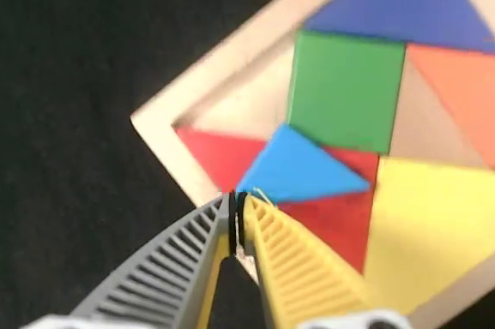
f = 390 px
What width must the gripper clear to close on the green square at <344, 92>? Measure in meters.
0.036 meters.
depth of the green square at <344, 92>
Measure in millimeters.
131 millimeters.
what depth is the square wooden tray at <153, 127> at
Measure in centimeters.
13.5 centimeters.
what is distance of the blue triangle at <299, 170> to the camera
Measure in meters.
0.128 meters.
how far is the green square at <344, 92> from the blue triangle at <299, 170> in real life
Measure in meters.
0.030 meters.
